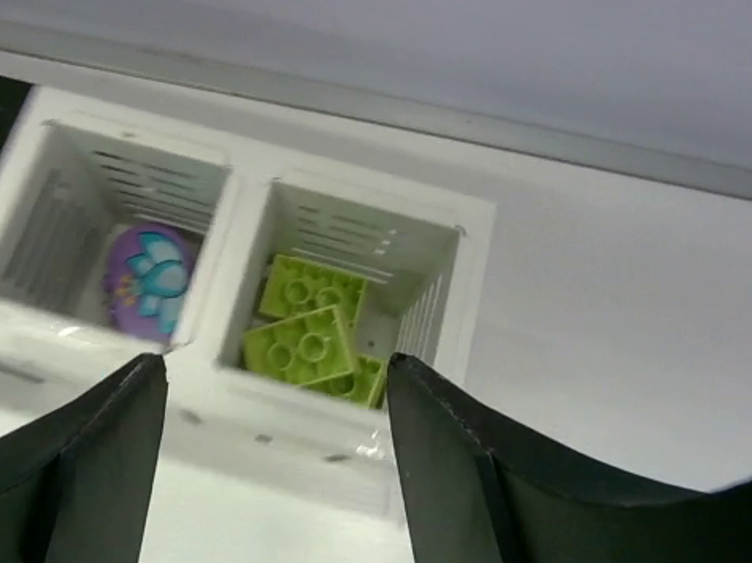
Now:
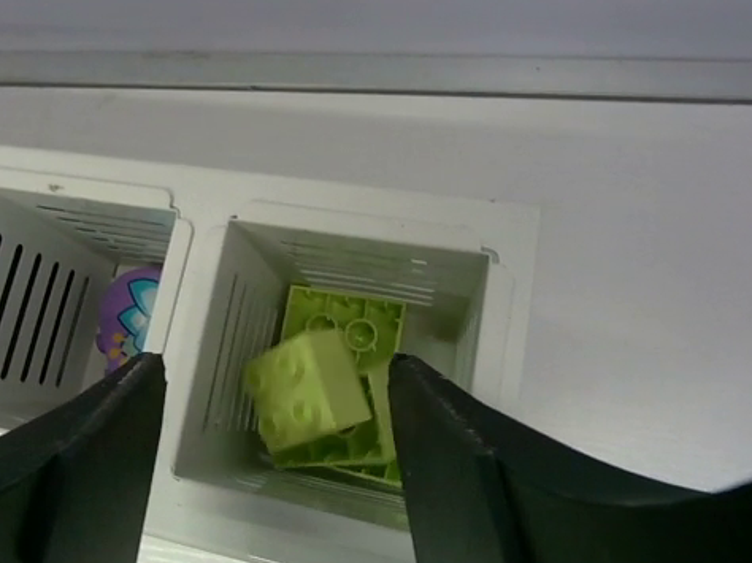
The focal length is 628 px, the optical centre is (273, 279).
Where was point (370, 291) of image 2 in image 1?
[340, 266]
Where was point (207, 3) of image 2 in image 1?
[214, 16]
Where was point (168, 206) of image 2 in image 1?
[225, 163]
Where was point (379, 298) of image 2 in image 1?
[346, 273]
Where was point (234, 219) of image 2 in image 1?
[276, 180]
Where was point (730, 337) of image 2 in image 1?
[588, 341]
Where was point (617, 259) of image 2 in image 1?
[516, 274]
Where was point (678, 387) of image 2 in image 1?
[550, 375]
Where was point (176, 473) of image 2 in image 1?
[216, 367]
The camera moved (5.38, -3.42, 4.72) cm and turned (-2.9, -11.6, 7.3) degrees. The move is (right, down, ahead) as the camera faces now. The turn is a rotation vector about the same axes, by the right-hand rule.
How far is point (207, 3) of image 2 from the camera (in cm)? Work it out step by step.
Same point in image 1: (214, 16)
Lens distortion: small
With the camera's turn undone = (214, 16) rotated by (2.9, 11.6, -7.3) degrees = (306, -19)
Parallax in x = 306 - 207 = 99 px
Pixels from centre = 306 - 273 = 33 px
Depth = (focal length · move right - pixels from centre · move ahead) / parallax = (628 · 5.38 - 33 · 4.72) / 99 = (3378.64 - 155.76) / 99 = 3222.88 / 99 = 32.6 cm
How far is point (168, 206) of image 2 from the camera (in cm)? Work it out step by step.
Same point in image 1: (225, 163)
Lens distortion: small
With the camera's turn undone = (225, 163) rotated by (2.9, 11.6, -7.3) degrees = (336, 128)
Parallax in x = 336 - 168 = 168 px
Pixels from centre = 336 - 273 = 63 px
Depth = (focal length · move right - pixels from centre · move ahead) / parallax = (628 · 5.38 - 63 · 4.72) / 168 = (3378.64 - 297.36) / 168 = 3081.28 / 168 = 18.3 cm
